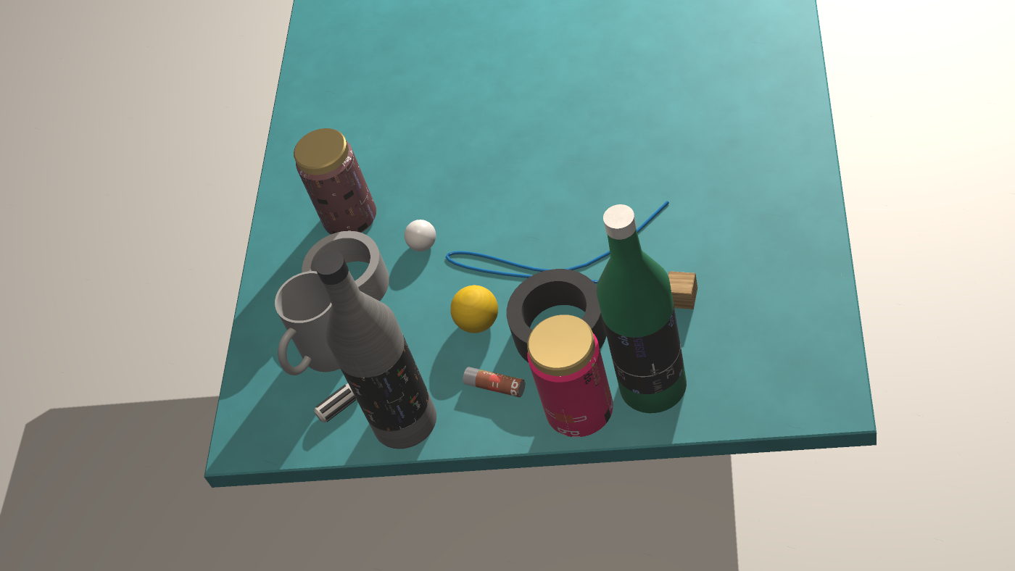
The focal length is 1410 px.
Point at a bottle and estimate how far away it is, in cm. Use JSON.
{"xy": [375, 359], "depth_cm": 146.4}
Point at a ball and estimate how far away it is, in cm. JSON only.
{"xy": [420, 235], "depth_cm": 174.4}
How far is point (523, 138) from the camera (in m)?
1.86
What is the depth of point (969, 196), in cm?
260.6
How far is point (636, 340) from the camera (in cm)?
145.4
